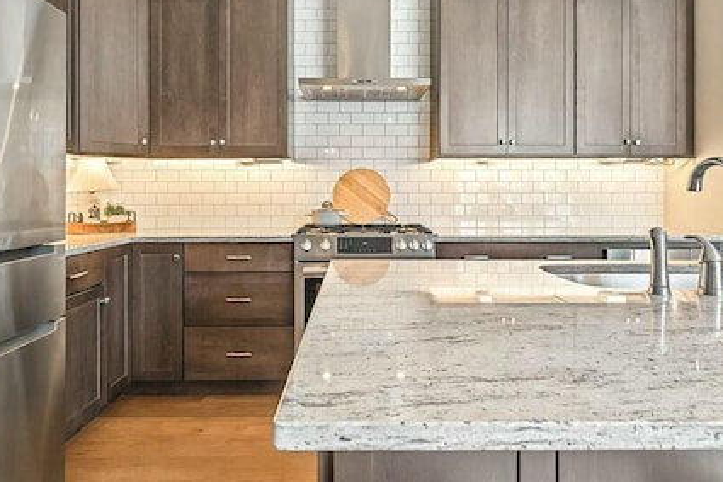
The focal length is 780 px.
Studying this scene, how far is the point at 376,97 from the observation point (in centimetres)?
460

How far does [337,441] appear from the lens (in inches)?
29.1

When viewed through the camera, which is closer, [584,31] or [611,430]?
[611,430]

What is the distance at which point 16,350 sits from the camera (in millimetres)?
2364

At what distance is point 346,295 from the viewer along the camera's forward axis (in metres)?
1.61

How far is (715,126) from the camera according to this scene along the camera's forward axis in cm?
407

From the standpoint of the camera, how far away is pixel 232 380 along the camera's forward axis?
422 centimetres

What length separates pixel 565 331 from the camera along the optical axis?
3.94 ft

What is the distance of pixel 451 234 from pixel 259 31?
1625 mm

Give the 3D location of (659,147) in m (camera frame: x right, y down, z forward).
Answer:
(1.67, -0.53, 4.35)

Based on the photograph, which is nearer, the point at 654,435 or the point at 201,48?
the point at 654,435

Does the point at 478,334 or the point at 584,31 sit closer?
the point at 478,334

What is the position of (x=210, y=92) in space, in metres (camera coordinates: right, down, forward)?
(-0.84, -0.82, 4.28)

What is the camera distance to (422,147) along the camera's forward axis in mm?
4697

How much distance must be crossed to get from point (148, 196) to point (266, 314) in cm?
112

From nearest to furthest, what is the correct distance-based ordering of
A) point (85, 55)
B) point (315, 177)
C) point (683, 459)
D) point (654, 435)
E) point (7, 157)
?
point (654, 435), point (683, 459), point (7, 157), point (85, 55), point (315, 177)

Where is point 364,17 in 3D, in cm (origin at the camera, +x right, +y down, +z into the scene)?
(2, -126, 434)

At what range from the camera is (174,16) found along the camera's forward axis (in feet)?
14.0

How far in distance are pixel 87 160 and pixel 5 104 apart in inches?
84.0

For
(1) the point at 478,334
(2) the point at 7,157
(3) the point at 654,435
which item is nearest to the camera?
(3) the point at 654,435

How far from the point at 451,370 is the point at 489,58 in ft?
11.9

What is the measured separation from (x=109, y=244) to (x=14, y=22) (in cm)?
159

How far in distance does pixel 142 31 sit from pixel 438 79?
5.47 feet
